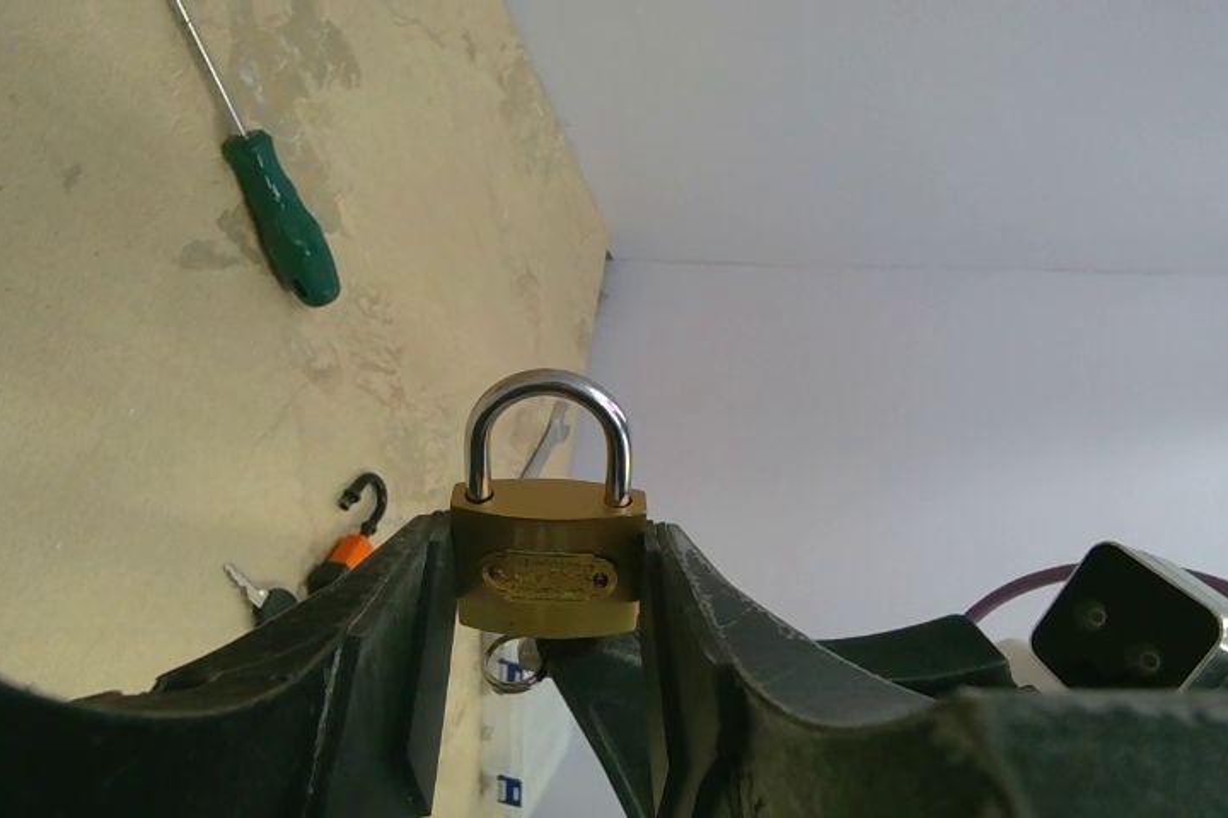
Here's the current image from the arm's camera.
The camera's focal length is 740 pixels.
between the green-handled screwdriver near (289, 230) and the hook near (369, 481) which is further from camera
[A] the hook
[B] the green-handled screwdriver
A
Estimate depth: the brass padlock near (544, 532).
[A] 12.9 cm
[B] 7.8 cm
A
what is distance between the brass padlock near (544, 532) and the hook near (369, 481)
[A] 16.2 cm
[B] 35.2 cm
B
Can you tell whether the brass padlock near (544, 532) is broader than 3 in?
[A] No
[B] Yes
A
